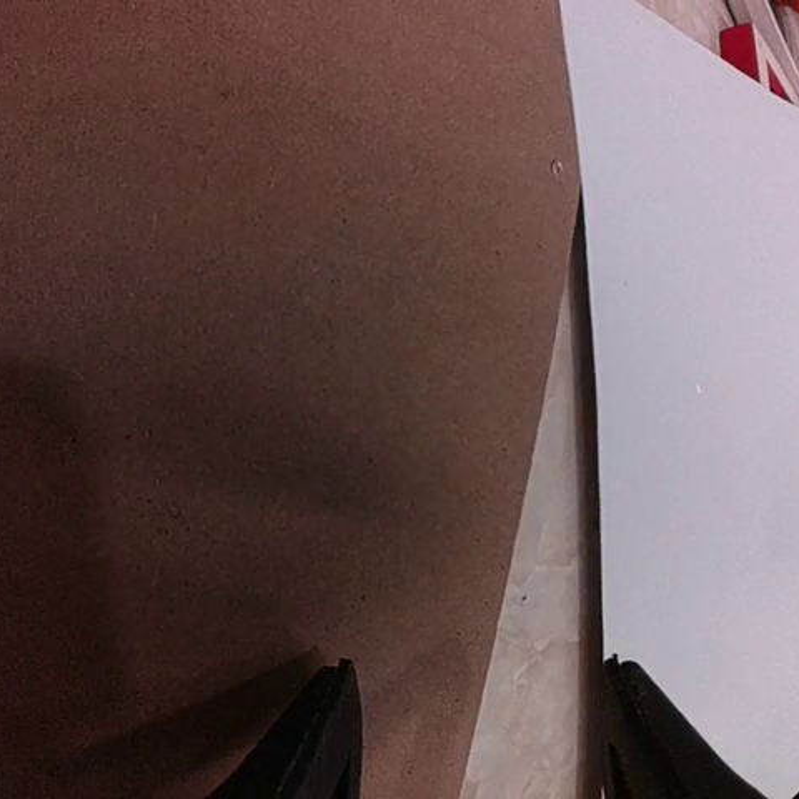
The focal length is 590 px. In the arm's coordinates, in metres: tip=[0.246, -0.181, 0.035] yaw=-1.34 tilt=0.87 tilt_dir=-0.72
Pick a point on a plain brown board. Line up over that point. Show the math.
Plain brown board: at (253, 245)
Spot straight below the gripper: (390, 649)
Error right in the image ~ -0.027 m
Error up in the image ~ 0.078 m
Image right, in the arm's axes = (cos(yaw), sin(yaw)) = (cos(-1.34), sin(-1.34)) = (0.229, -0.973)
Image up, in the arm's axes = (-sin(yaw), cos(yaw)) = (0.973, 0.229)
Move = error right * image right + error up * image up = -0.027 * (0.229, -0.973) + 0.078 * (0.973, 0.229) = (0.070, 0.044) m
Goal = tip + move = (0.246, -0.181) + (0.070, 0.044) = (0.316, -0.137) m
Length of the move = sqrt(0.070**2 + 0.044**2) = 0.083 m
Lined up before moving (within 0.02 m)? 0.083 >= 0.02, so no
